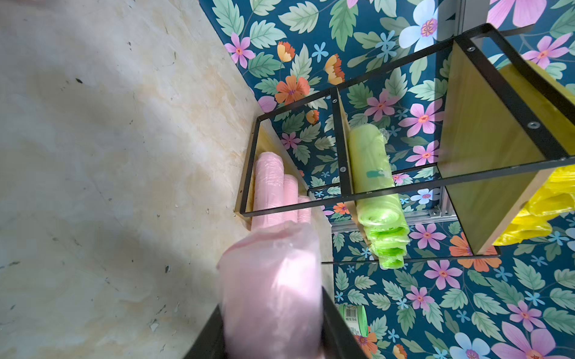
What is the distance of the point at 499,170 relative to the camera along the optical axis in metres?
0.194

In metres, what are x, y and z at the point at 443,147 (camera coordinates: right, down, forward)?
(0.326, -0.064, 0.443)

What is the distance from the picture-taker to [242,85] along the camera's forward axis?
41.2 centimetres

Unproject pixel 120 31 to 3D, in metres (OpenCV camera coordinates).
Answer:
(-0.178, -0.148, 0.208)

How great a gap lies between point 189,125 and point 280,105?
0.939 feet

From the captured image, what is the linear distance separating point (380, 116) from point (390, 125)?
1.57 inches

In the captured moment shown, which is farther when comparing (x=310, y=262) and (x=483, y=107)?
(x=483, y=107)

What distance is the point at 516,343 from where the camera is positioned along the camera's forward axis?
1.808 feet

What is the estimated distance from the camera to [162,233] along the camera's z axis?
0.206 m

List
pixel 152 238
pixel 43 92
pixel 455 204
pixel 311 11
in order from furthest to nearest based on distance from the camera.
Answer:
pixel 455 204 → pixel 311 11 → pixel 152 238 → pixel 43 92

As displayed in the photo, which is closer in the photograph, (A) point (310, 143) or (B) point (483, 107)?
(B) point (483, 107)

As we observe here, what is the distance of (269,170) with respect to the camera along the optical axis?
13.69 inches

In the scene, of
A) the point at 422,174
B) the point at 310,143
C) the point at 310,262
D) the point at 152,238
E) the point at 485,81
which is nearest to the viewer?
the point at 310,262

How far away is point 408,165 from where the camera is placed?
63.3cm

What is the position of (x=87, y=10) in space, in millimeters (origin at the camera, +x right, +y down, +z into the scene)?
(-189, -150, 183)

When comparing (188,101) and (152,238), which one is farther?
(188,101)

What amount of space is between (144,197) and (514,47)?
0.436 m

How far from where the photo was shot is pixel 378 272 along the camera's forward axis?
76.5 centimetres

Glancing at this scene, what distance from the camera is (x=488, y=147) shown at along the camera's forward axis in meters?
0.272

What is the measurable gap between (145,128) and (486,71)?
391 millimetres

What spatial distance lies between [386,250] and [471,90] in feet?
0.891

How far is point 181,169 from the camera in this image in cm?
24.3

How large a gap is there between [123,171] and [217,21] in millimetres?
346
